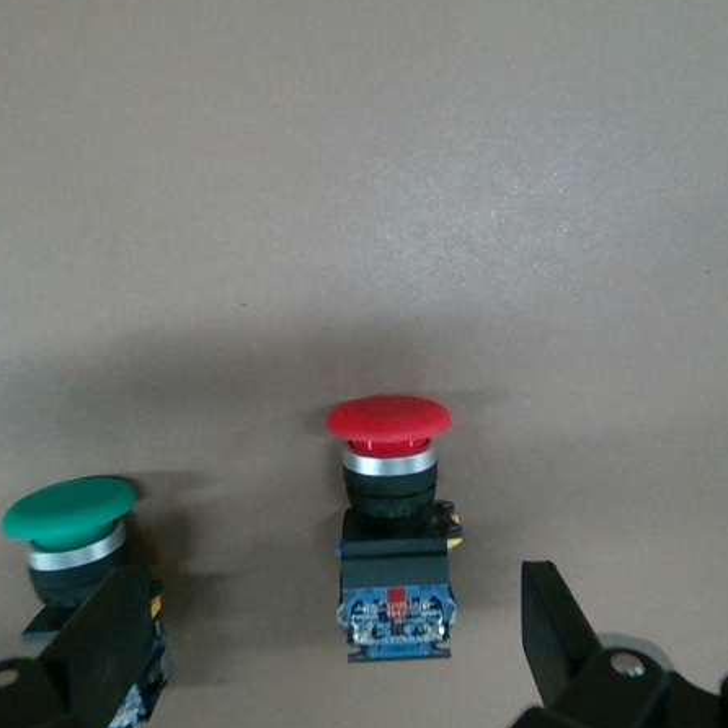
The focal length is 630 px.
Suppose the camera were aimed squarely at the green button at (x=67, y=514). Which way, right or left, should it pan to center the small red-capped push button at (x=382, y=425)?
right
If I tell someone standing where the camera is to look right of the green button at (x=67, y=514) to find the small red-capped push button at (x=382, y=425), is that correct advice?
yes
